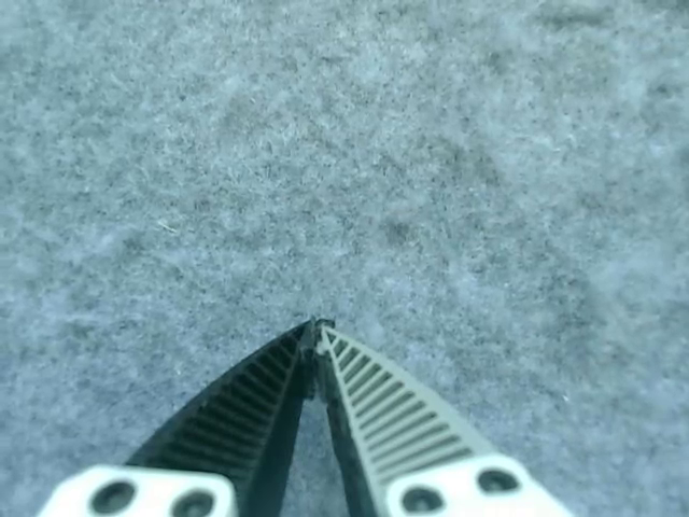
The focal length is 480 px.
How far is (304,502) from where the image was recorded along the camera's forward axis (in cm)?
13.3

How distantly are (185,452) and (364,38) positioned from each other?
0.122 meters

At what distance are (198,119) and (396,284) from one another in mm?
77

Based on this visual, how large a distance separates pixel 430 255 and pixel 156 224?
3.18 inches

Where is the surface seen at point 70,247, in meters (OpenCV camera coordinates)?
(-0.081, -0.003, 0.145)

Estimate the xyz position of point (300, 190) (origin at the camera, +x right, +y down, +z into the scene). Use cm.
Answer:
(-1.3, -2.0, 14.2)

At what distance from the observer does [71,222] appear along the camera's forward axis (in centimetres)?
14.6

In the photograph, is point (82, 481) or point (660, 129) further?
point (660, 129)

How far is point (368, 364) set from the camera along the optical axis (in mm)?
110

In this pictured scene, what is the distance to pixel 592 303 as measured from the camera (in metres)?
0.134

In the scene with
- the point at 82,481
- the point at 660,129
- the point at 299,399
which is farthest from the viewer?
the point at 660,129

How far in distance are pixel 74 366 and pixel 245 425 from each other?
0.253 feet

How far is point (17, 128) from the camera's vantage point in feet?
0.493

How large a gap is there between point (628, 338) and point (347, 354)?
7.9 centimetres

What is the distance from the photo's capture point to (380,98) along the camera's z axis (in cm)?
14.4

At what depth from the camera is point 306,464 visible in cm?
13.4

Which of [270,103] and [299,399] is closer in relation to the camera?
[299,399]

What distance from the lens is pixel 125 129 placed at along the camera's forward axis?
0.148 meters

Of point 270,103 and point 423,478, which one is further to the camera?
point 270,103

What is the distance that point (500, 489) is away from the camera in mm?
74

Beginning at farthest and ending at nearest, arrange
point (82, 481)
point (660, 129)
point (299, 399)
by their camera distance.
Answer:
point (660, 129), point (299, 399), point (82, 481)

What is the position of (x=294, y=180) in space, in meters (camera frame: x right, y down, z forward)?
(-0.015, -0.023, 0.143)
